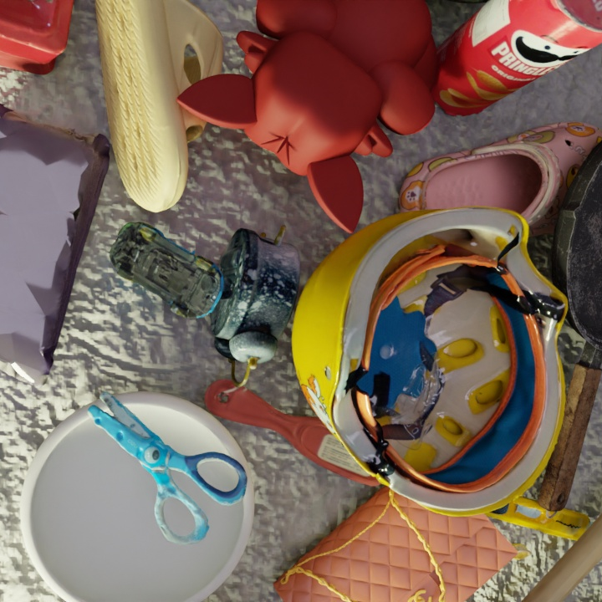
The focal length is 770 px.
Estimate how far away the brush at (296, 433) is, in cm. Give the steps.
Edge pixels: (203, 398), (378, 483)
Physical size parallel to the image plane ≈ 16.3 cm
Size in pixels = √((378 - 203)² + (483 - 398)²) = 195 px
Distance = focal length × physical size / size in pixels = 770 × 16.3 / 195 = 64.4 cm
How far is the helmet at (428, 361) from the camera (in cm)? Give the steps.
Edge pixels: (447, 209), (449, 515)
Physical size parallel to the image plane ≈ 24.1 cm
Size in pixels = √((449 - 447)² + (515 - 209)²) = 306 px
Distance = focal length × physical size / size in pixels = 770 × 24.1 / 306 = 60.6 cm
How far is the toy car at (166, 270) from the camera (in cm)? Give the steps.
Edge pixels: (115, 240), (218, 303)
Physical size parallel to the image plane ≈ 9.6 cm
Size in pixels = √((218 - 115)² + (303 - 240)²) = 121 px
Distance = focal length × physical size / size in pixels = 770 × 9.6 / 121 = 61.1 cm
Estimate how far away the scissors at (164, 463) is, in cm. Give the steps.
Edge pixels: (88, 407), (209, 527)
Physical size parallel to the image plane ≈ 12.7 cm
Size in pixels = √((209 - 88)² + (527 - 407)²) = 170 px
Distance = focal length × physical size / size in pixels = 770 × 12.7 / 170 = 57.5 cm
